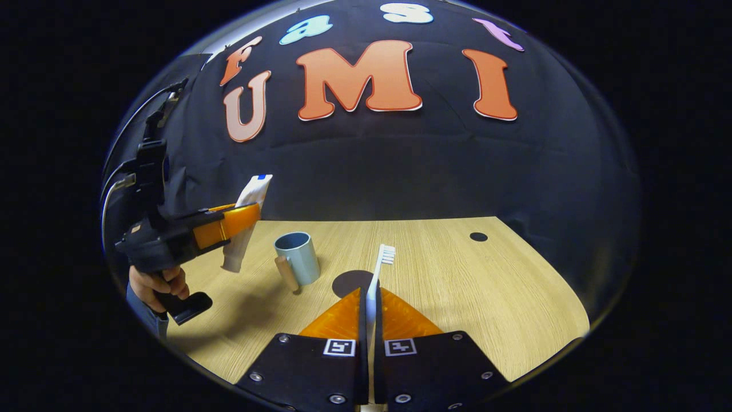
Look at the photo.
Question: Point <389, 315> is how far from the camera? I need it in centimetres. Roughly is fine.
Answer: 10 cm

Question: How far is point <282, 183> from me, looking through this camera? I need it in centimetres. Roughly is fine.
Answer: 59 cm

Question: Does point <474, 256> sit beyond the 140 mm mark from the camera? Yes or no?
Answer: Yes

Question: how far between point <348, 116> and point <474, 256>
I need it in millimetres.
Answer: 511 mm

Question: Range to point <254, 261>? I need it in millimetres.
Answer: 388 mm

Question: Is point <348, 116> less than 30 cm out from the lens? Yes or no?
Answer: No

